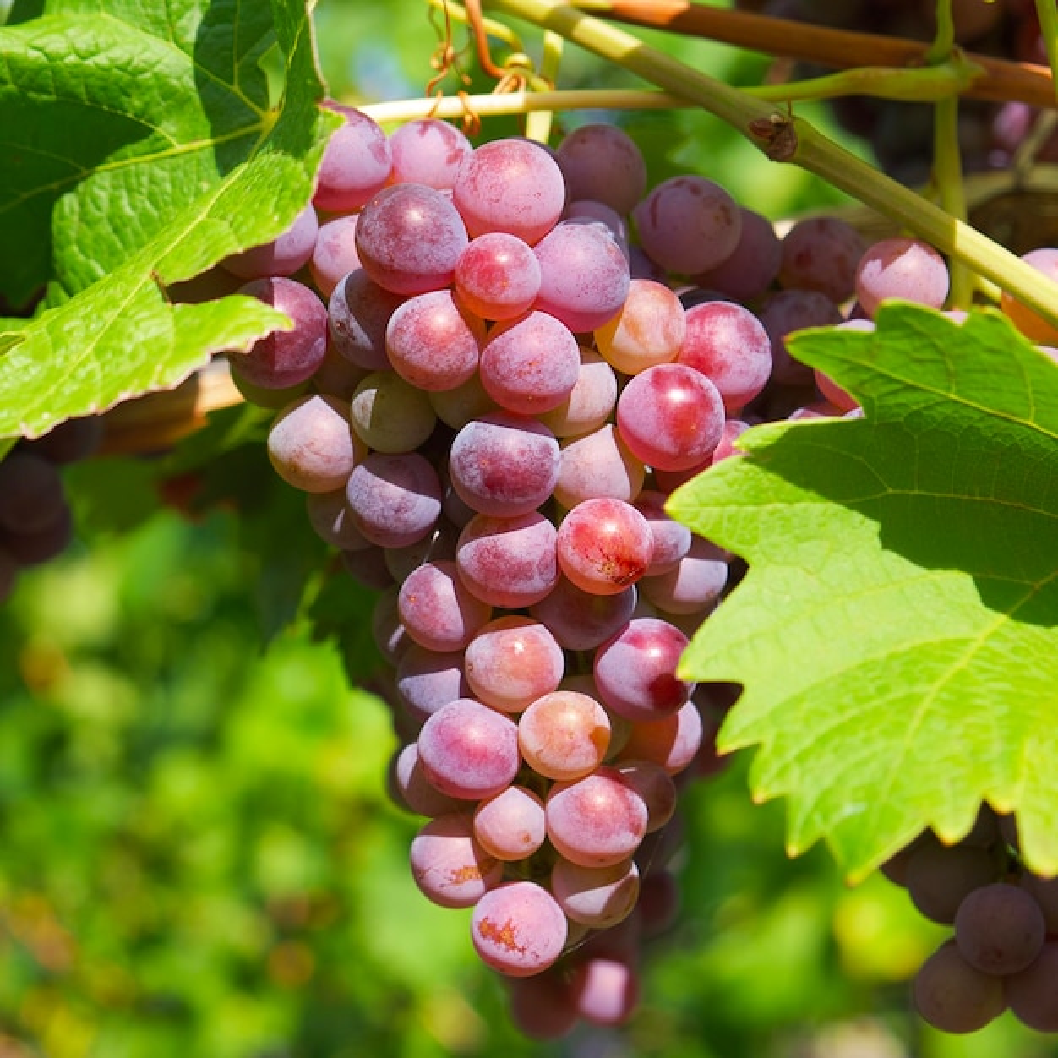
physical length of the grape cluster at (543, 494):
0.149 m
object width the individual grape at (509, 190):
0.018 m
gripper opening for the grape cluster at (543, 494):
0.096 m
the pink grape at (670, 416) physical width:
0.017 m
